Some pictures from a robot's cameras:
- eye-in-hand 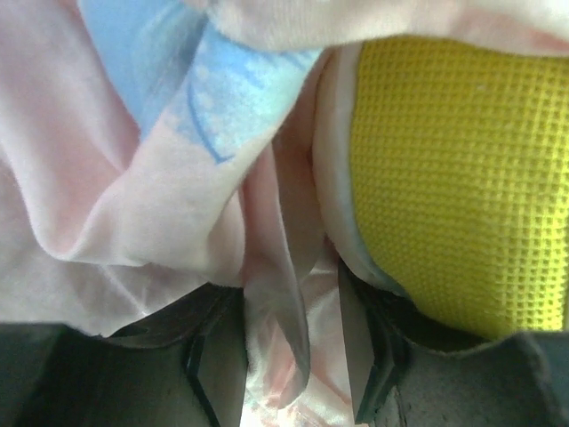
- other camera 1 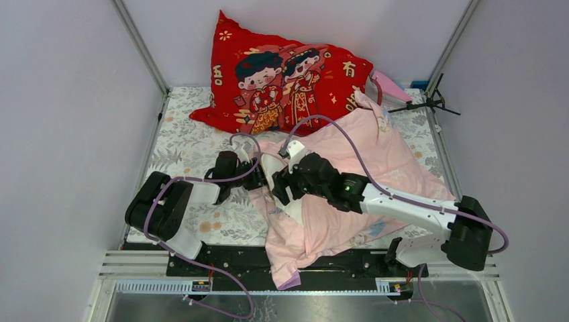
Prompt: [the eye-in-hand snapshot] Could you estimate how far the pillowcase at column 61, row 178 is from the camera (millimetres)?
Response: 105

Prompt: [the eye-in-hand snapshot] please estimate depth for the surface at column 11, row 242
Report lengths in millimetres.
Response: 105

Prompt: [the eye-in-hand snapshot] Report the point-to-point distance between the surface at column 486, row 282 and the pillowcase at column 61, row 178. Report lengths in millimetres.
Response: 108

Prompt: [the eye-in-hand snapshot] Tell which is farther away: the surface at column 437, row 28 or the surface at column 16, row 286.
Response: surface at column 16, row 286

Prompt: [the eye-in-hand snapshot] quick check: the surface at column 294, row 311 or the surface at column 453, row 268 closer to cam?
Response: surface at column 453, row 268

